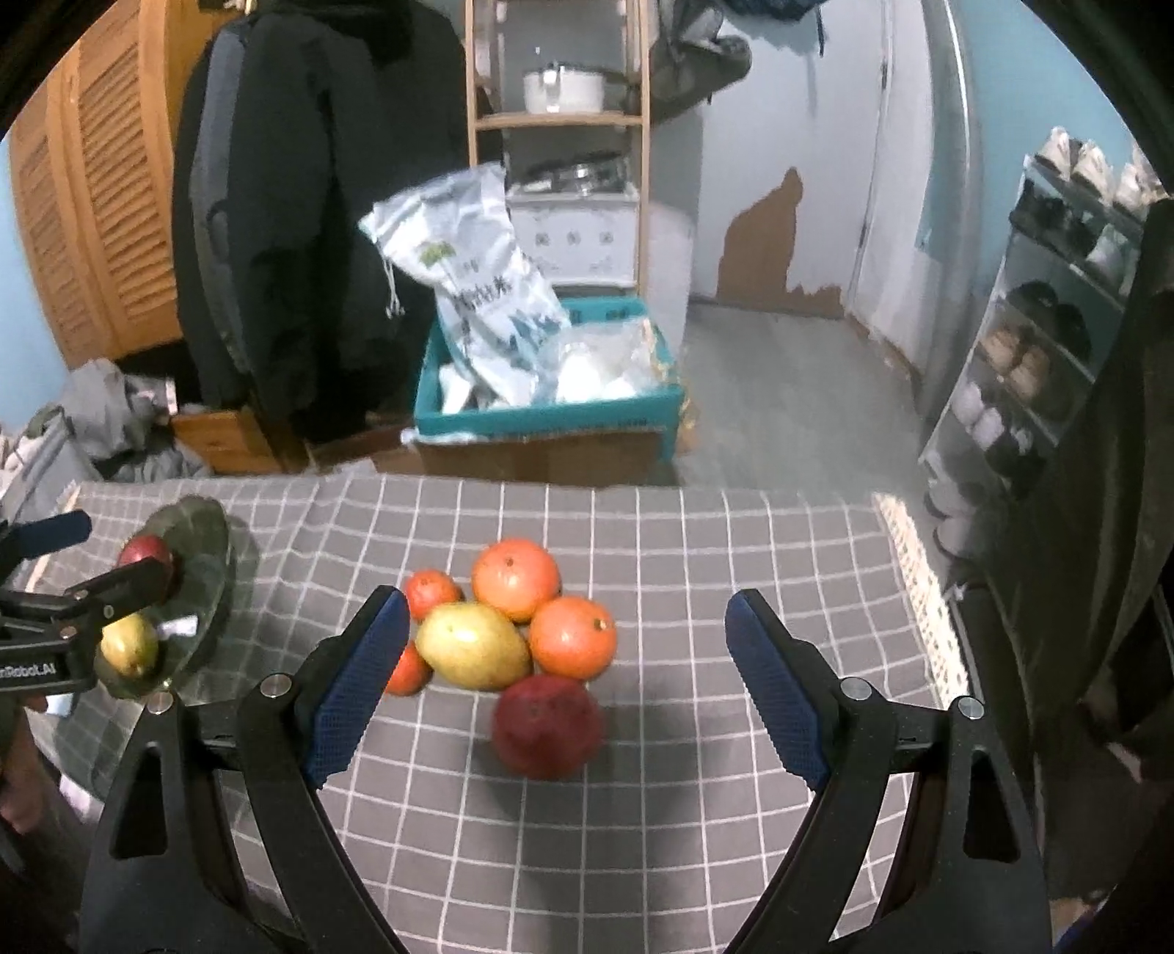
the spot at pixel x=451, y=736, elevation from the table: 0.0 centimeters.
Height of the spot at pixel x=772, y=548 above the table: 2.6 centimeters.
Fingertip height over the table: 20.9 centimeters.
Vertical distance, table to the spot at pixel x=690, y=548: 2.2 centimeters.
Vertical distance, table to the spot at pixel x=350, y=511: 3.1 centimeters.
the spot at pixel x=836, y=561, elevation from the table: 2.7 centimeters.
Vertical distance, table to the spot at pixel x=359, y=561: 2.1 centimeters.
